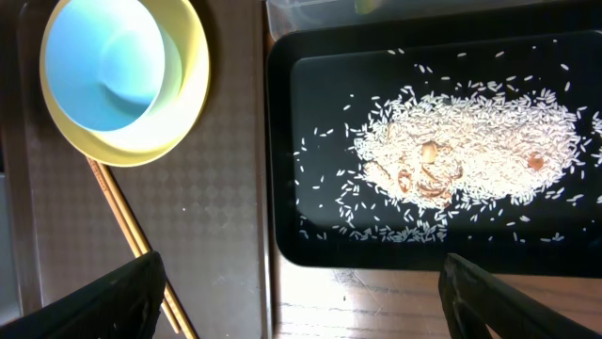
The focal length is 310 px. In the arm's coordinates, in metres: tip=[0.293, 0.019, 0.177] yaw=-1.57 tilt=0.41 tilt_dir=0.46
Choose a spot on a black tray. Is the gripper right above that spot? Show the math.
Black tray: pixel (329, 64)
Going straight down, the gripper lands at: (338, 194)
Error right in the picture ≈ -0.009 m
Error up in the picture ≈ 0.116 m
Picture right, in the arm's axes = (cos(yaw), sin(yaw)) = (cos(-1.57), sin(-1.57)) = (0.001, -1.000)
Picture up, in the arm's axes = (-sin(yaw), cos(yaw)) = (1.000, 0.001)
Move = error right * picture right + error up * picture up = -0.009 * (0.001, -1.000) + 0.116 * (1.000, 0.001) = (0.116, 0.009) m
Target = tip + move = (0.293, 0.019) + (0.116, 0.009) = (0.409, 0.028) m
Length of the move = sqrt(0.116^2 + 0.009^2) = 0.116 m
Lined up (within 0.02 m)? 0.116 >= 0.02, so no
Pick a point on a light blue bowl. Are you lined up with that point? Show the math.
Light blue bowl: pixel (105, 52)
Going straight down, the gripper lands at: (338, 194)
Error right in the picture ≈ -0.235 m
Error up in the picture ≈ 0.139 m
Picture right, in the arm's axes = (cos(yaw), sin(yaw)) = (cos(-1.57), sin(-1.57)) = (0.001, -1.000)
Picture up, in the arm's axes = (-sin(yaw), cos(yaw)) = (1.000, 0.001)
Move = error right * picture right + error up * picture up = -0.235 * (0.001, -1.000) + 0.139 * (1.000, 0.001) = (0.139, 0.235) m
Target = tip + move = (0.293, 0.019) + (0.139, 0.235) = (0.432, 0.254) m
Length of the move = sqrt(0.139^2 + 0.235^2) = 0.273 m
Lined up (within 0.02 m)? 0.273 >= 0.02, so no
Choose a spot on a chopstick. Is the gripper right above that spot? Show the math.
Chopstick: pixel (136, 241)
Going straight down, the gripper lands at: (338, 194)
Error right in the picture ≈ -0.212 m
Error up in the picture ≈ -0.057 m
Picture right, in the arm's axes = (cos(yaw), sin(yaw)) = (cos(-1.57), sin(-1.57)) = (0.001, -1.000)
Picture up, in the arm's axes = (-sin(yaw), cos(yaw)) = (1.000, 0.001)
Move = error right * picture right + error up * picture up = -0.212 * (0.001, -1.000) + (-0.057) * (1.000, 0.001) = (-0.057, 0.212) m
Target = tip + move = (0.293, 0.019) + (-0.057, 0.212) = (0.236, 0.231) m
Length of the move = sqrt((-0.057)^2 + 0.212^2) = 0.220 m
Lined up (within 0.02 m)? 0.220 >= 0.02, so no
